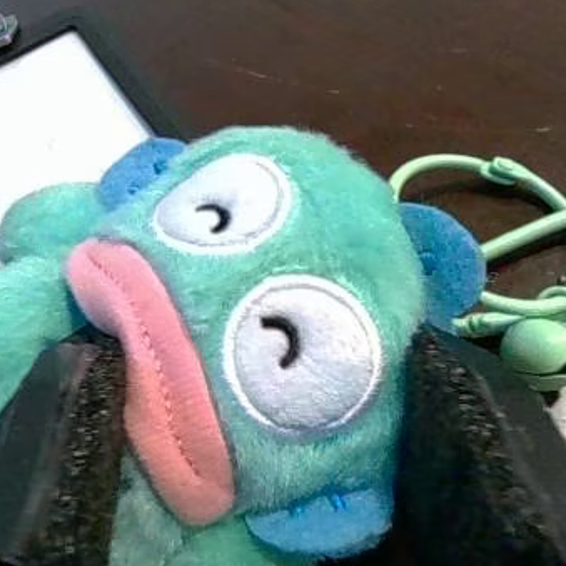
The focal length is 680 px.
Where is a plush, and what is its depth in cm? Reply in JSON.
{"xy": [261, 276], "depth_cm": 9.6}
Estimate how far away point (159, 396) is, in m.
0.09
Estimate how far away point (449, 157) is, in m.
0.14
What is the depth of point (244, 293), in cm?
9.5
